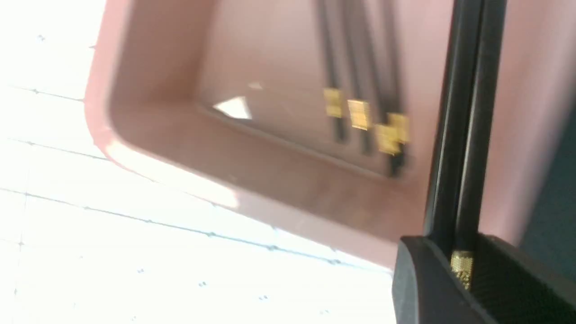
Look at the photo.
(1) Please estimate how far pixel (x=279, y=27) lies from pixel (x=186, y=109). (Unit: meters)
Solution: Approximately 0.088 metres
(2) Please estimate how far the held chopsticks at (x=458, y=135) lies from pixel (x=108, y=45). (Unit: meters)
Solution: Approximately 0.175 metres
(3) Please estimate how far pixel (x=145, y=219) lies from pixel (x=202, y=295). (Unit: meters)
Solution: Approximately 0.073 metres
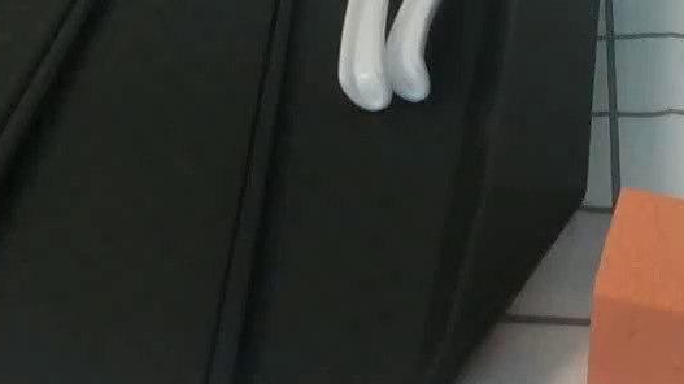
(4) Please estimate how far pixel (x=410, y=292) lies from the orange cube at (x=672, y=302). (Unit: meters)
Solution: Approximately 0.079 metres
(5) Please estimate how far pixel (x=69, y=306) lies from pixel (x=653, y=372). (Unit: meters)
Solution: Approximately 0.156 metres
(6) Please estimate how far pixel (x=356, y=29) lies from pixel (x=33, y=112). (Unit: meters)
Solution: Approximately 0.105 metres
